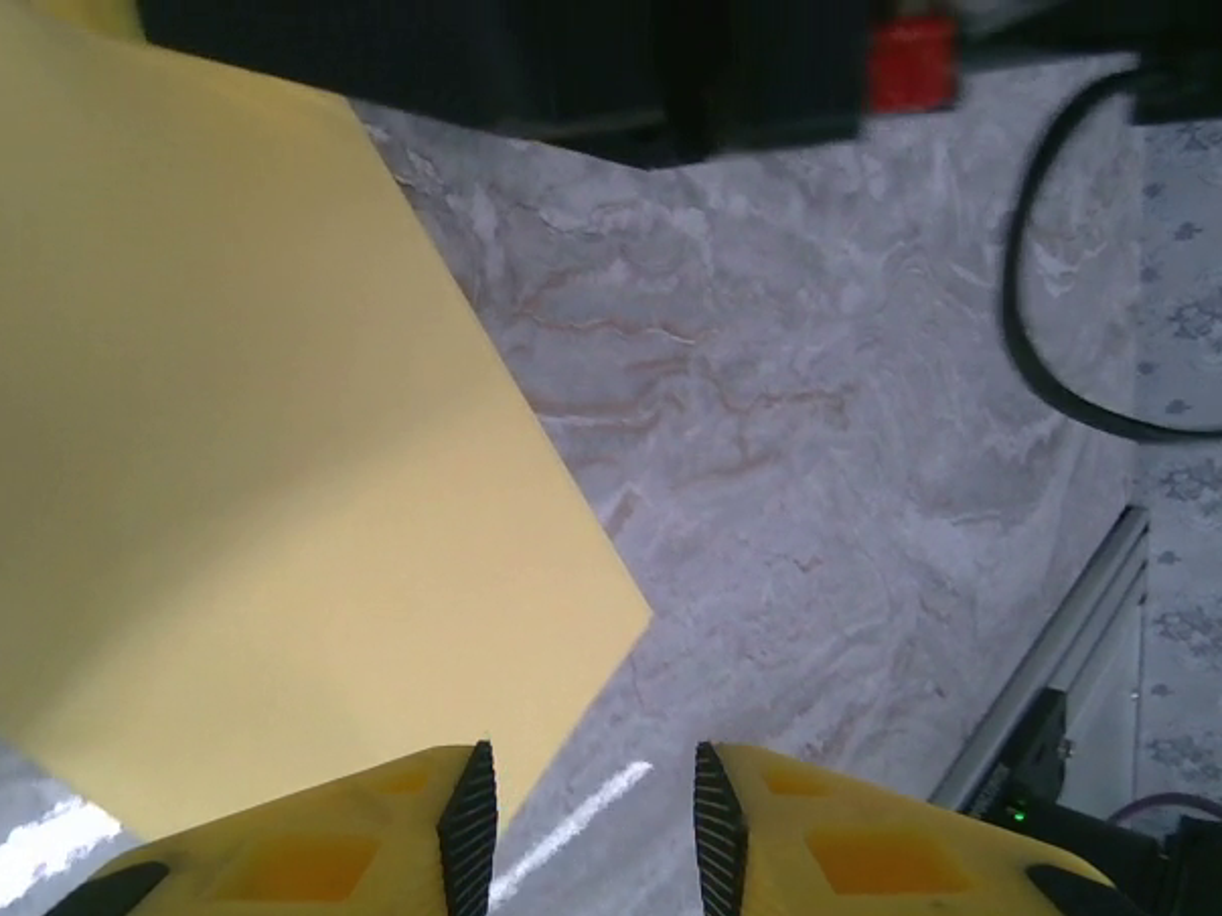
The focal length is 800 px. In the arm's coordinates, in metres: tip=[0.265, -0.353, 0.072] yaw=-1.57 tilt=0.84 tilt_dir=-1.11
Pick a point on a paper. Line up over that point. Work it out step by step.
Paper: at (264, 542)
Going straight down, the gripper lands at: (347, 665)
Error right in the picture ≈ -0.014 m
Error up in the picture ≈ 0.024 m
Picture right, in the arm's axes = (cos(yaw), sin(yaw)) = (cos(-1.57), sin(-1.57)) = (0.001, -1.000)
Picture up, in the arm's axes = (-sin(yaw), cos(yaw)) = (1.000, 0.001)
Move = error right * picture right + error up * picture up = -0.014 * (0.001, -1.000) + 0.024 * (1.000, 0.001) = (0.024, 0.014) m
New position = tip + move = (0.265, -0.353) + (0.024, 0.014) = (0.289, -0.339) m
Length of the move = sqrt(0.024^2 + 0.014^2) = 0.028 m
Lined up before moving (within 0.02 m)? 0.028 >= 0.02, so no
